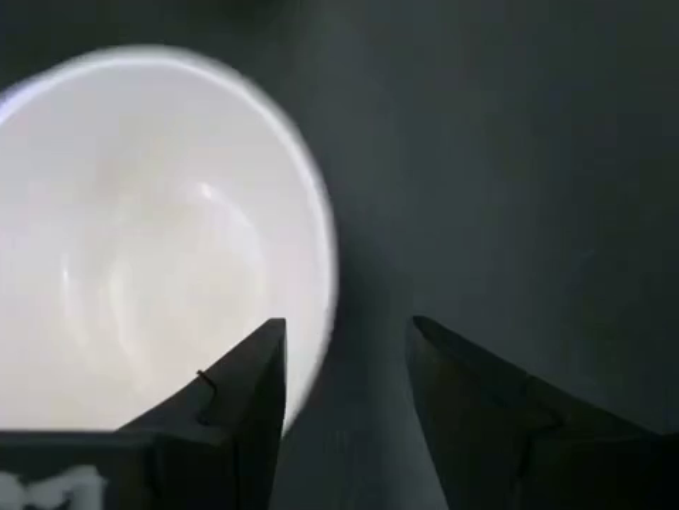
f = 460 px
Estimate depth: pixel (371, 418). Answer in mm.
I'd say 307 mm.
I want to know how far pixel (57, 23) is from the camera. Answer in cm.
Maybe 30.5 cm.
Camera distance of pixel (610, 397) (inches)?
I'd say 12.1 in.
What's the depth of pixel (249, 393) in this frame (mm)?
Roughly 66 mm from the viewpoint.
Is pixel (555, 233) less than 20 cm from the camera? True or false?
false
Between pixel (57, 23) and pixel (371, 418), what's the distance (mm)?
It's about 350 mm.
